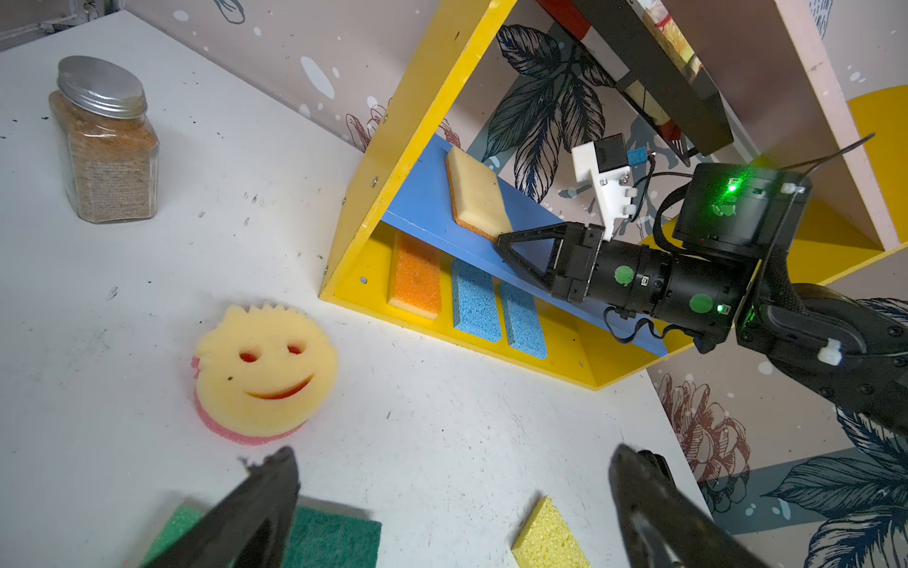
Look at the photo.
The separation between the fingertips and the round smiley-face sponge at x=266, y=359 measures 0.22 m.
The photo places the blue board at x=417, y=214 at a depth of 0.31 m.
Measured at the fingertips, my distance to the orange sponge at x=414, y=290 is 0.32 m.
To aim the arm at the blue board at x=417, y=214, jog it 0.03 m left and 0.00 m up.
